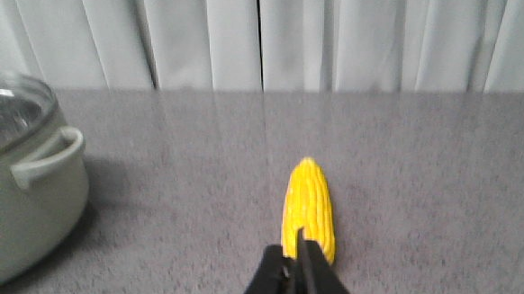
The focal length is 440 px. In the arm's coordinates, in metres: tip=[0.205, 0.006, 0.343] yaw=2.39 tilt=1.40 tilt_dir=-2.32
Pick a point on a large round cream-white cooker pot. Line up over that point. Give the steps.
Large round cream-white cooker pot: at (42, 171)
Where the gripper would land: below the image
Error right in the image ~ -0.215 m
Error up in the image ~ 0.234 m
Image right, in the arm's axes = (cos(yaw), sin(yaw)) = (cos(2.39), sin(2.39)) = (-0.731, 0.683)
Image up, in the arm's axes = (-sin(yaw), cos(yaw)) = (-0.683, -0.731)
Move = error right * image right + error up * image up = -0.215 * (-0.731, 0.683) + 0.234 * (-0.683, -0.731) = (-0.003, -0.318) m
Target = tip + move = (0.205, 0.006) + (-0.003, -0.318) = (0.202, -0.312) m
Distance to move = sqrt((-0.003)**2 + (-0.318)**2) = 0.318 m
Lined up before the move (within 0.02 m)? 0.318 >= 0.02, so no
